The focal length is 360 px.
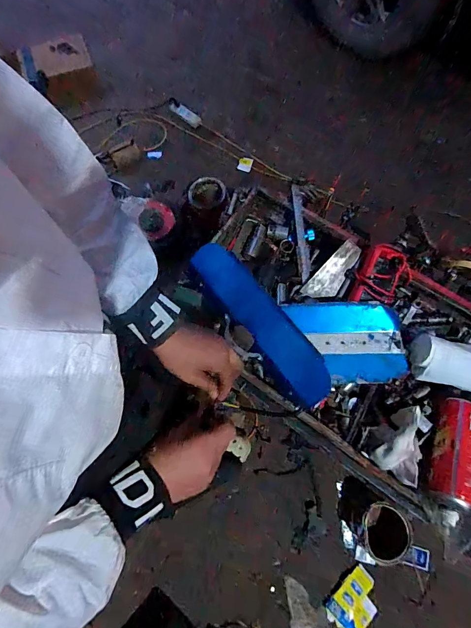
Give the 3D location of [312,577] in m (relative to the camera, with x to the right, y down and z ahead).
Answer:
(0.250, 0.847, 1.203)

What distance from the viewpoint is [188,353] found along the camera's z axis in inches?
17.10

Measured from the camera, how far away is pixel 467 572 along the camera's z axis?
44.69 inches

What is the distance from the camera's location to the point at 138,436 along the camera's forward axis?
0.44 m

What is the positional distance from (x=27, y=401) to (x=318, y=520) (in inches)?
50.35

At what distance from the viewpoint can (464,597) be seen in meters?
1.18

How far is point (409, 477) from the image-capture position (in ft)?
1.93

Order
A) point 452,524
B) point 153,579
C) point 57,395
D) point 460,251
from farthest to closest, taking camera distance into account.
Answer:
point 153,579, point 460,251, point 452,524, point 57,395

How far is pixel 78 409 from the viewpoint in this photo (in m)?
0.25

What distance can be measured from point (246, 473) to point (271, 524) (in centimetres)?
18.1

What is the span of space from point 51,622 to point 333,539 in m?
1.13

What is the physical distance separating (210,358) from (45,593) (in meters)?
0.25

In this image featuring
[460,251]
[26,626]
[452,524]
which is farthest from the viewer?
[460,251]

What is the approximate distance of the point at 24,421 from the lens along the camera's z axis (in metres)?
0.21

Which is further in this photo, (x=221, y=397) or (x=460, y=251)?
(x=460, y=251)

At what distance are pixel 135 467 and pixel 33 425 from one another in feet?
0.72

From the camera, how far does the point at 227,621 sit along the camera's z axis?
1.18 metres

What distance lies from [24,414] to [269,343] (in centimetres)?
29.2

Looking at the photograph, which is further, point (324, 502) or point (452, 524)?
point (324, 502)

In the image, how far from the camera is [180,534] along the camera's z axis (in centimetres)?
128.7

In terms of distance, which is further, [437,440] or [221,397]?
[437,440]

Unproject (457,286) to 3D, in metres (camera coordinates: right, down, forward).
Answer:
(0.465, -0.059, 0.729)

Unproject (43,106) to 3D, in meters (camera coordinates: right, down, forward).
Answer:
(-0.164, -0.178, 0.302)
